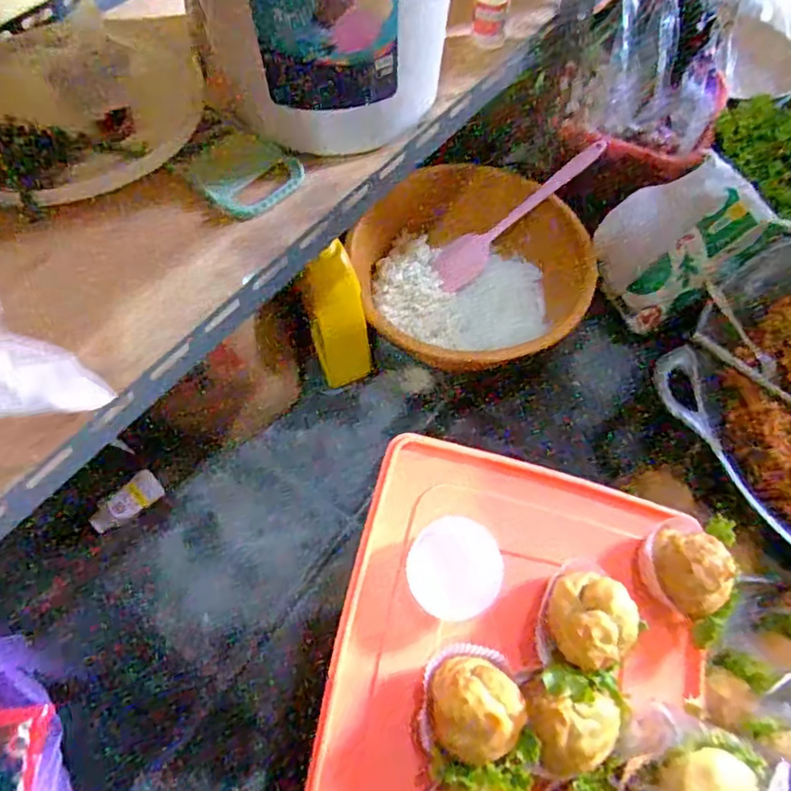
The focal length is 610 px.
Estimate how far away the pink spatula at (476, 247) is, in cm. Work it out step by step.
Edge pixels: (441, 285), (604, 139)
True span ≈ 27.6 cm
Apparent span = √((604 − 441)² + (285 − 139)²) = 219 px
Distance = focal length × true span / apparent span = 610 × 27.6 / 219 = 76.9 cm
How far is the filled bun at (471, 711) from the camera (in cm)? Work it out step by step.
Edge pixels: (476, 656), (476, 766)
True span ≈ 7.5 cm
Apparent span = 766 − 656 = 110 px
Distance = focal length × true span / apparent span = 610 × 7.5 / 110 = 41.6 cm
